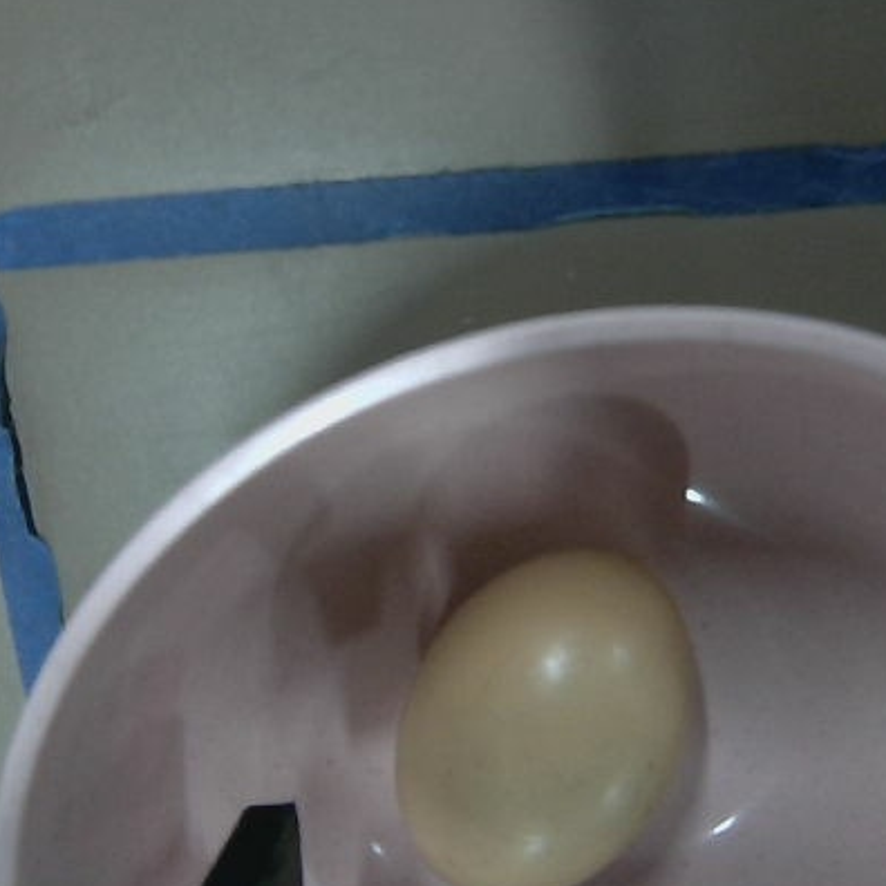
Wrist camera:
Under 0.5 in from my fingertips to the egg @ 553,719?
No.
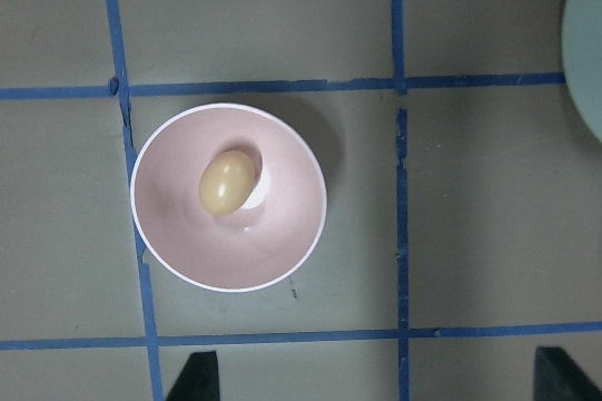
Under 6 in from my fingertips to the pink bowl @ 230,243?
No.
